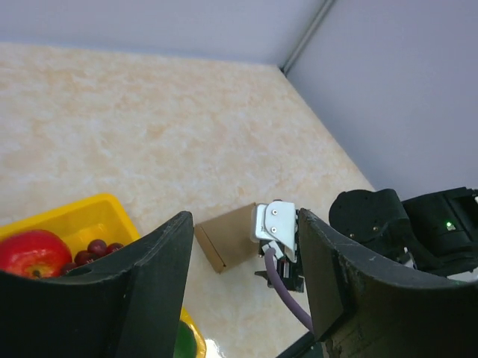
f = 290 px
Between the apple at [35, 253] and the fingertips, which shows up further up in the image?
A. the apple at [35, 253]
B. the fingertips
B. the fingertips
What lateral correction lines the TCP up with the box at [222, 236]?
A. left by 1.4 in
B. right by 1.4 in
A. left by 1.4 in
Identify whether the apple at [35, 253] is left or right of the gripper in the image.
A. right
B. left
B. left
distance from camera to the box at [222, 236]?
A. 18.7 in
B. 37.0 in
A. 18.7 in
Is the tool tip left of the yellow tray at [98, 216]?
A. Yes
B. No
B. No
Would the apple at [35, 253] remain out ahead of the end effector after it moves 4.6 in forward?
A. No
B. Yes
A. No
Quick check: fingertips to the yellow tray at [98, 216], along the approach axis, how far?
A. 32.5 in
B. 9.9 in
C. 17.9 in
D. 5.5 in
D. 5.5 in
